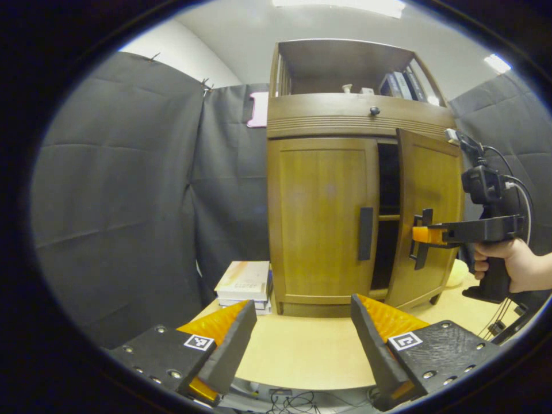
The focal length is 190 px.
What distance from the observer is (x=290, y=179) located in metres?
0.463

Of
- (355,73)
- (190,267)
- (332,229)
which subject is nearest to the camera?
(332,229)

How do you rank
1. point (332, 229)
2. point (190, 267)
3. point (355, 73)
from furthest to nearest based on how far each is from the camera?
point (190, 267) → point (355, 73) → point (332, 229)

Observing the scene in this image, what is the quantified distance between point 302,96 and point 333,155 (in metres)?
0.231

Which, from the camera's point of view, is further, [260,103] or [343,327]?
[260,103]

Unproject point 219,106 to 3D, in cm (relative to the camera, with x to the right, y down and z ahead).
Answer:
(-42.6, -80.5, 108.1)

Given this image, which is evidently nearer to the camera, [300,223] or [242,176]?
[300,223]

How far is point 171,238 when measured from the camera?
851mm

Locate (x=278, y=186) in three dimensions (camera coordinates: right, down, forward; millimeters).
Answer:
(6, -60, 472)

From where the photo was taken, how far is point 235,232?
107.7cm

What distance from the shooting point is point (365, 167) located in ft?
1.367

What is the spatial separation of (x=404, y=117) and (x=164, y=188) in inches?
42.46

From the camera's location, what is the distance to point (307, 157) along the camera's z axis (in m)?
0.446

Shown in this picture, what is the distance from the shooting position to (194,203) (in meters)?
1.058

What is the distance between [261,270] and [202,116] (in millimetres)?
1171

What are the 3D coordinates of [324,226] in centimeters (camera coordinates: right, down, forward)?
(12.5, 5.7, 45.9)

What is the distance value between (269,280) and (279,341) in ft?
0.975

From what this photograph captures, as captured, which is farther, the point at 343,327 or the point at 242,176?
the point at 242,176

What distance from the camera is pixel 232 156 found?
107.3 cm

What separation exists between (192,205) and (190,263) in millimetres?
379

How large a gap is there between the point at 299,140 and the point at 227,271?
63.1cm

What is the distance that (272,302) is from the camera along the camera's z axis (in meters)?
0.619

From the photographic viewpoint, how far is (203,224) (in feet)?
3.475
